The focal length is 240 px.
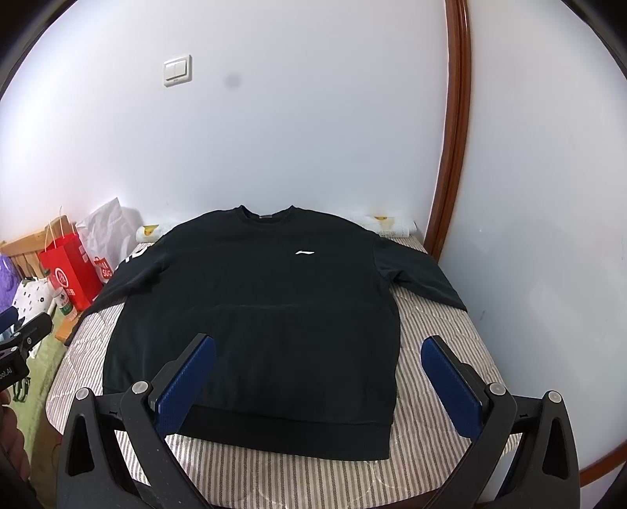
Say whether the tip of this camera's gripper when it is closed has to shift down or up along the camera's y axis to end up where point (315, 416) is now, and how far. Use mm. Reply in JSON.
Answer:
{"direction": "down", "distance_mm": 160}

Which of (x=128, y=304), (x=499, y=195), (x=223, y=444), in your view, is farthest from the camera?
(x=499, y=195)

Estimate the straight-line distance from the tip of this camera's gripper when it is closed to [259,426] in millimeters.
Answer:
223

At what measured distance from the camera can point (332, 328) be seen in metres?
0.40

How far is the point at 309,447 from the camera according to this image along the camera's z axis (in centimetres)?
23.5

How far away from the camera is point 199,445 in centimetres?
22.6

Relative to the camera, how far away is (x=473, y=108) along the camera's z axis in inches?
19.40

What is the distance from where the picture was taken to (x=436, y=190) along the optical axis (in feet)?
2.26

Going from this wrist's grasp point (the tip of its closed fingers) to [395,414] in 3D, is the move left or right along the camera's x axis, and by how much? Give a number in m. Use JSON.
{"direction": "right", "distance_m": 0.109}

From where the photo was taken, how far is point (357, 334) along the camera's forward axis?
38.6 cm

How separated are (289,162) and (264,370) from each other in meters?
0.52

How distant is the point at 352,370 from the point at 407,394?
9.4 centimetres

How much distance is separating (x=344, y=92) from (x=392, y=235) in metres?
0.43

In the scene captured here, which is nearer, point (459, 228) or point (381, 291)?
point (381, 291)

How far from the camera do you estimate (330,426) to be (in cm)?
25.9

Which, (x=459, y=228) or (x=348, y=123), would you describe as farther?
(x=459, y=228)

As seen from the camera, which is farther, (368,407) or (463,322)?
(463,322)

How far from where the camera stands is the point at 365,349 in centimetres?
36.2

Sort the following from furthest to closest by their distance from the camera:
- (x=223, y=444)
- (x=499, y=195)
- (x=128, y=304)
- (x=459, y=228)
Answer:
(x=459, y=228), (x=499, y=195), (x=128, y=304), (x=223, y=444)

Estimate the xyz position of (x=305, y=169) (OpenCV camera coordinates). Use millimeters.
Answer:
(-32, -262, 624)

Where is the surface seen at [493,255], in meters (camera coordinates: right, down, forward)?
(0.486, -0.027, 0.543)

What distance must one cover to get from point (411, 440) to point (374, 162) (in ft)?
2.15

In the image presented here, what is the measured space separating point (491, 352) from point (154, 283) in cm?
88.8

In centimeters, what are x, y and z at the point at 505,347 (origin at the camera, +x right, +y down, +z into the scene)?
(49.8, 21.8, 47.2)

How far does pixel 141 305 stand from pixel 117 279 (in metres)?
0.16

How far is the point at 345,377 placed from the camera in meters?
0.32

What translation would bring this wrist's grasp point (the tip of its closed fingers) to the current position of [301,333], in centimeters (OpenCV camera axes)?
(-2.7, 7.4, 25.7)
